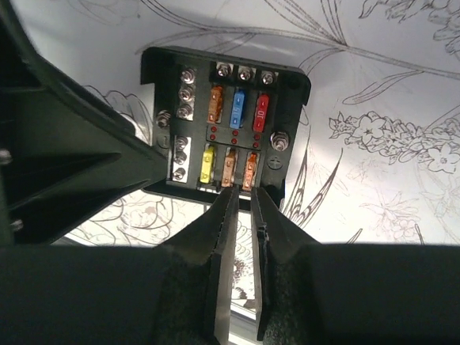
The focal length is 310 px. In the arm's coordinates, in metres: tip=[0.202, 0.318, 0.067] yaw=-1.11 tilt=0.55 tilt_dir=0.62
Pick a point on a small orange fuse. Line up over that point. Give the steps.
Small orange fuse: at (217, 91)
Spot straight below the gripper: (244, 168)
Gap right in the picture ≈ -0.014 m
Gap up in the picture ≈ 0.045 m
Picture right, in the arm's axes = (cos(yaw), sin(yaw)) = (cos(-1.11), sin(-1.11)) = (0.445, -0.896)
Picture up, in the arm's axes = (-sin(yaw), cos(yaw)) = (0.896, 0.445)
Move = gap right · picture right + gap up · picture up = -0.014 · (0.445, -0.896) + 0.045 · (0.896, 0.445) = (0.034, 0.033) m
Goal = tip + move = (0.202, 0.318) + (0.034, 0.033) = (0.236, 0.351) m
Distance to move = √(0.034² + 0.033²) = 0.047 m
Lined up before the move (within 0.02 m)? 0.047 ≥ 0.02, so no
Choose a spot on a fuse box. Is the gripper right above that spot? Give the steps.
Fuse box: at (227, 111)
Spot straight below the gripper: (244, 168)
Gap right in the picture ≈ -0.009 m
Gap up in the picture ≈ 0.034 m
Picture right, in the arm's axes = (cos(yaw), sin(yaw)) = (cos(-1.11), sin(-1.11)) = (0.445, -0.896)
Picture up, in the arm's axes = (-sin(yaw), cos(yaw)) = (0.896, 0.445)
Move = gap right · picture right + gap up · picture up = -0.009 · (0.445, -0.896) + 0.034 · (0.896, 0.445) = (0.026, 0.023) m
Goal = tip + move = (0.202, 0.318) + (0.026, 0.023) = (0.228, 0.341) m
Distance to move = √(0.026² + 0.023²) = 0.035 m
Lined up (within 0.02 m)? 0.035 ≥ 0.02, so no
